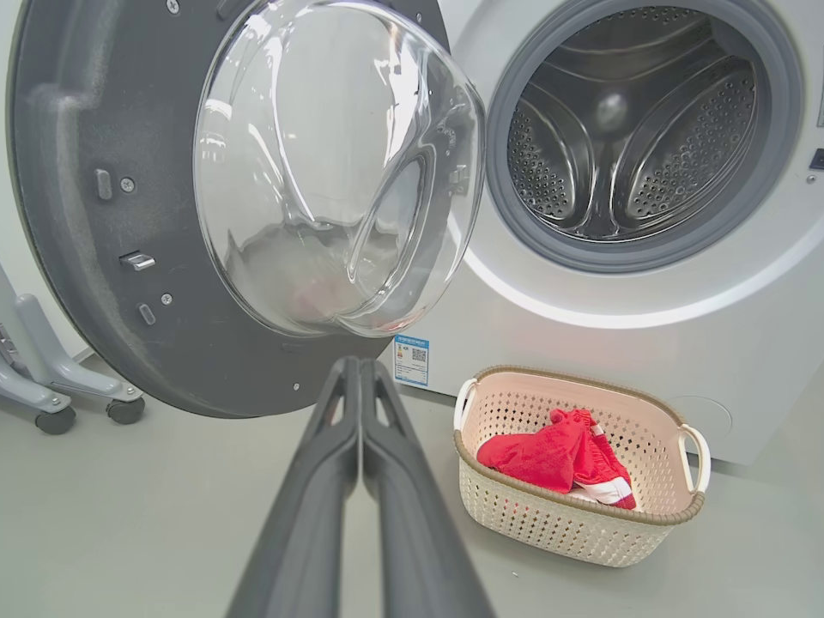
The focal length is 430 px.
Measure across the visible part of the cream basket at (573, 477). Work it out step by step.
Real size ≈ 23.4 cm
Endpoints: (556, 552), (596, 381)
Size in the image = √((596 − 556)² + (552 − 381)²) = 176 px
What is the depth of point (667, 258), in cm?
51.1
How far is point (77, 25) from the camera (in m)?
0.191
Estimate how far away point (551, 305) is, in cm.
60.5
